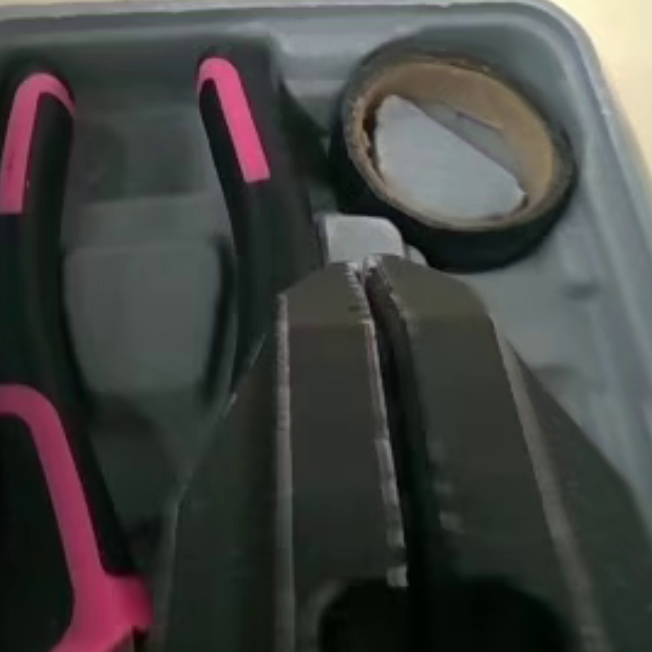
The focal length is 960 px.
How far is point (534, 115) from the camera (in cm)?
16.5
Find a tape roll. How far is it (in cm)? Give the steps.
Pixel: (434, 79)
Edges: (343, 90), (553, 222)
Size in pixels = √((553 − 343)² + (222 − 90)²) = 248 px
True size ≈ 4.1 cm
Distance = focal length × true size / size in pixels = 960 × 4.1 / 248 = 15.9 cm
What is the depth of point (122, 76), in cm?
16.7
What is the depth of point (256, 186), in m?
0.14
